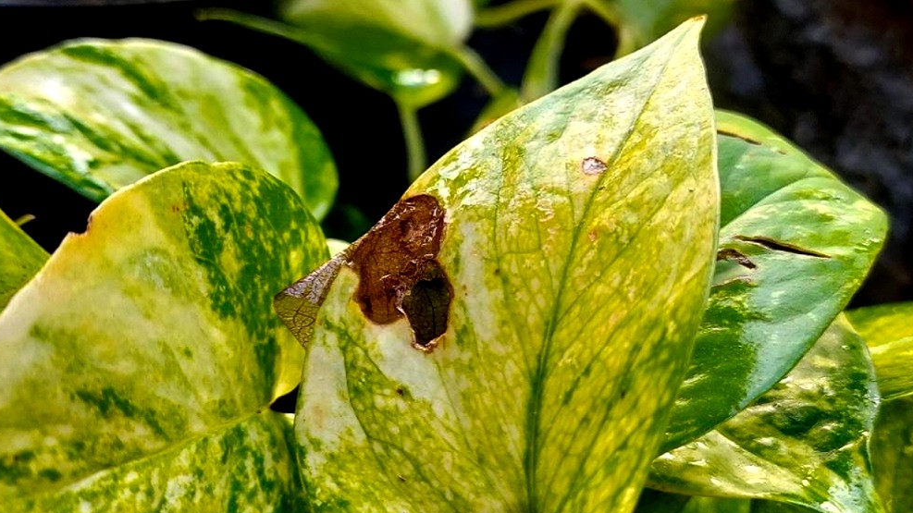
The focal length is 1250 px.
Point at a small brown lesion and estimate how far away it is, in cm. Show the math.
Pixel: (780, 246)
Edge pixels: (734, 237), (832, 256)
Size in the image = √((832 - 734)² + (256 - 237)²) = 100 px
True size ≈ 1.8 cm
Depth = focal length · true size / size in the image = 1250 · 1.8 / 100 = 22.5 cm
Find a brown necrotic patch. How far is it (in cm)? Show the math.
Pixel: (405, 270)
Edge pixels: (400, 201), (416, 345)
Size in the image = √((416 - 400)² + (345 - 201)²) = 145 px
True size ≈ 2.2 cm
Depth = focal length · true size / size in the image = 1250 · 2.2 / 145 = 19.0 cm
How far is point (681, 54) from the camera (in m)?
0.188
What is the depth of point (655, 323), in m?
0.173
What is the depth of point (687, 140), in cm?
17.8
